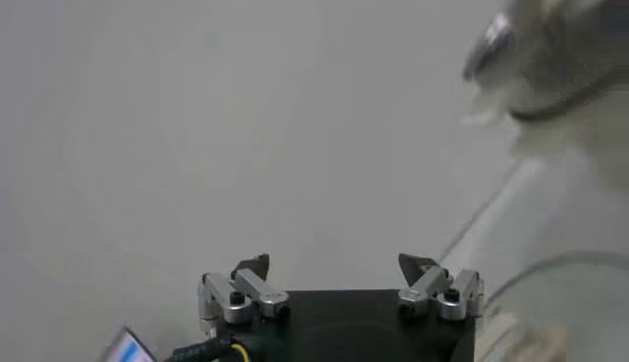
the surface at 361,107 depth value: 63 cm
the steamer at 550,58 depth estimate: 23 cm
less depth (the surface at 509,343 vs the surface at 216,153): the surface at 509,343
measured depth of the surface at 123,30: 67 cm
spatial distance the steamer at 550,58 to the surface at 108,330: 96 cm
the surface at 22,280 z distance from camera: 77 cm
